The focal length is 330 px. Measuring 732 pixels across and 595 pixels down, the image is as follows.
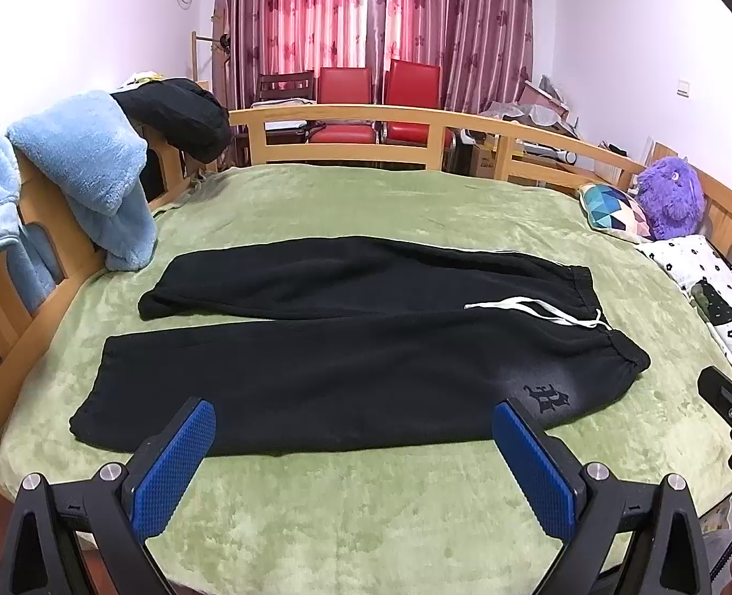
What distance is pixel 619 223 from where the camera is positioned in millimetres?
930

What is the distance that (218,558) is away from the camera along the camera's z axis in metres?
0.24

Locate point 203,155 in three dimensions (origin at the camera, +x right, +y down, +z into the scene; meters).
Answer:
(-0.490, -0.436, 0.857)

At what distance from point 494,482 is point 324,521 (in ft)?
0.66

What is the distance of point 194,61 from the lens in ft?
5.12

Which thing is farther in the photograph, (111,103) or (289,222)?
(289,222)

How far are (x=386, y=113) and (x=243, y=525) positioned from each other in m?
1.19

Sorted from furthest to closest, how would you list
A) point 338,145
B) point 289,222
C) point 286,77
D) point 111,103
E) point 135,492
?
point 286,77, point 338,145, point 289,222, point 111,103, point 135,492

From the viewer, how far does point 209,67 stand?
1980 millimetres

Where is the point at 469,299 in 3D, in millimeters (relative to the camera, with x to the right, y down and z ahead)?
(191, 4, 592)

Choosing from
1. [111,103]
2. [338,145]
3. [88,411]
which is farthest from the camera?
[338,145]

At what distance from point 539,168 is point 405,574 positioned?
1374 millimetres

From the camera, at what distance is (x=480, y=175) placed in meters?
1.86

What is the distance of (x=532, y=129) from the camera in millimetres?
1028

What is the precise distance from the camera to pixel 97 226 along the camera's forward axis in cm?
55.3

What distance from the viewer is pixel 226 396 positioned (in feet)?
1.31

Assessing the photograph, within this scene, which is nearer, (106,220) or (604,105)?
(106,220)

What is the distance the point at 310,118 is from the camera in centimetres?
105.1

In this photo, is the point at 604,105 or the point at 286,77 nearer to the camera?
the point at 604,105

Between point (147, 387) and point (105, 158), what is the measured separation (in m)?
0.45

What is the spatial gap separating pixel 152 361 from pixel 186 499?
23.4cm

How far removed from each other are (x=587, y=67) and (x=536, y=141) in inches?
55.22

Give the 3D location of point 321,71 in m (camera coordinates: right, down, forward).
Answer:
(-0.303, -1.615, 1.959)
